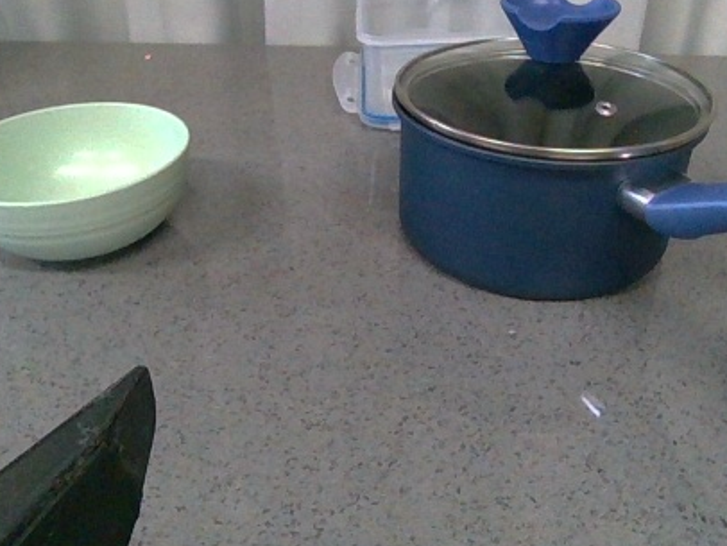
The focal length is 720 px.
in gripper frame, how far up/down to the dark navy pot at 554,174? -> down: 3.0 in
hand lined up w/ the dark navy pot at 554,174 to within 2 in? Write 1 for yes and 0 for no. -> 0
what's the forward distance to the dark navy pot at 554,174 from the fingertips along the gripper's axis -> 8.9 in
